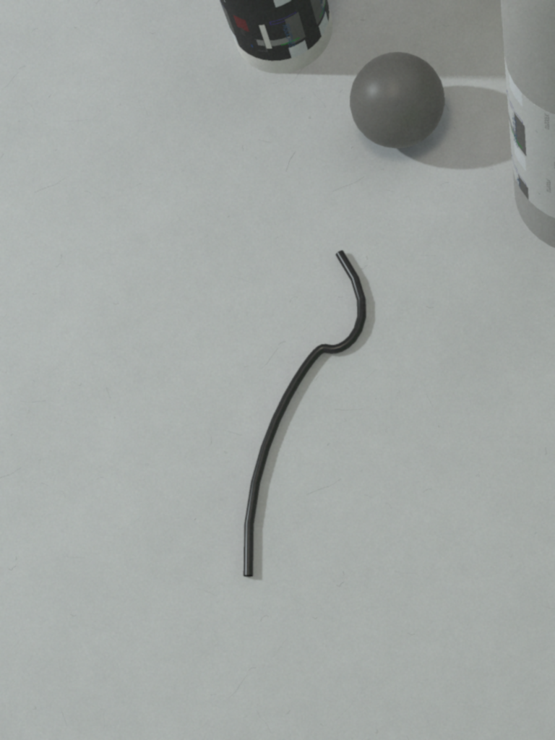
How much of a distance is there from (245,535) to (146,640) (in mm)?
80

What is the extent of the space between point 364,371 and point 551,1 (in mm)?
278

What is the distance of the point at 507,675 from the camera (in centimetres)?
79.6

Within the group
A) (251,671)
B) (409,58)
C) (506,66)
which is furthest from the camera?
(409,58)

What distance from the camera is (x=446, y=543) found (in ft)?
2.71

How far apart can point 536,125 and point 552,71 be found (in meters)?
0.06

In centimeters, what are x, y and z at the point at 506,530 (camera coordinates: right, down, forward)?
(12.5, 8.8, 82.4)

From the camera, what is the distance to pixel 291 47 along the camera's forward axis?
92.7 centimetres

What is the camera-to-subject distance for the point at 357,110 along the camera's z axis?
88.6 centimetres

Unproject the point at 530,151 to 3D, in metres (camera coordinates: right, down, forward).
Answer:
(0.133, -0.115, 0.790)

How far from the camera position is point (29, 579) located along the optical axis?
0.86 metres

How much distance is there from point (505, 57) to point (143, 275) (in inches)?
10.99

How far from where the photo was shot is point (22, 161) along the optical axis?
964mm

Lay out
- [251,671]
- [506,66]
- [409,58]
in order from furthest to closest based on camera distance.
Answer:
[409,58] > [251,671] > [506,66]

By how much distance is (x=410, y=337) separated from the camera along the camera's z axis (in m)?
0.87

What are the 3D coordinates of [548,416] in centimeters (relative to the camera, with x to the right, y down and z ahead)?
(15.2, 2.6, 84.2)

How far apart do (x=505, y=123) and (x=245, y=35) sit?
0.17 meters

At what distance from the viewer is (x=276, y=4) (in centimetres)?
88.5

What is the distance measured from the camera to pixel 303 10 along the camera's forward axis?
903 millimetres

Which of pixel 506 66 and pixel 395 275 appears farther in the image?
pixel 395 275

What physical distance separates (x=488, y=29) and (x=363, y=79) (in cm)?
10.6
